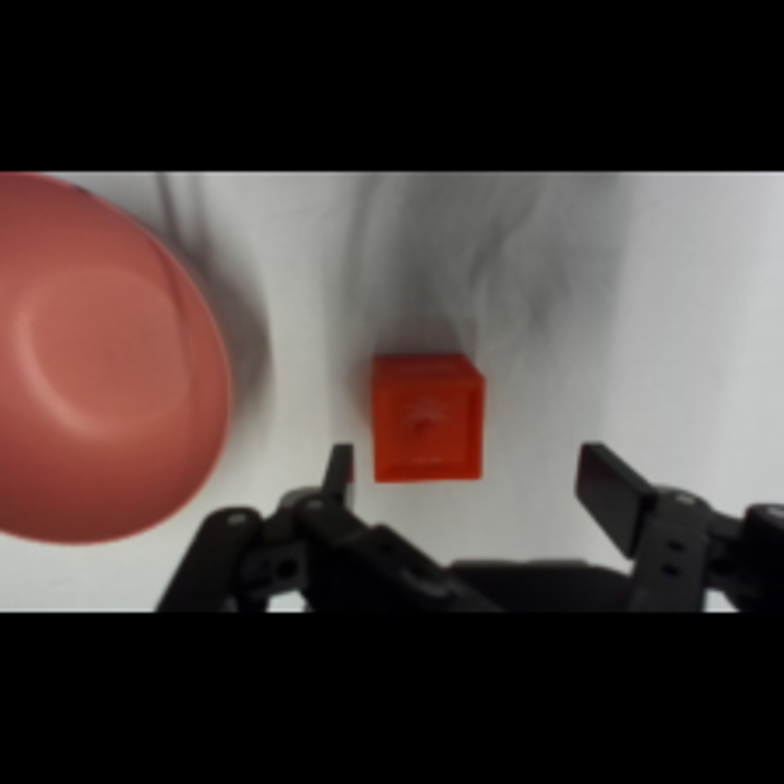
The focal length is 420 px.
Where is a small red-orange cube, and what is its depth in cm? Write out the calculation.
Position in the image: (425, 418)
Opposite edges: (372, 418), (481, 418)
Size in pixels = 481 - 372 = 109 px
Physical size ~ 5.2 cm
Depth = focal length * physical size / size in pixels = 420 * 5.2 / 109 = 20.0 cm
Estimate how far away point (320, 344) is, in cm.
24.3
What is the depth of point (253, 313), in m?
0.237
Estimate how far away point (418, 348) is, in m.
0.244
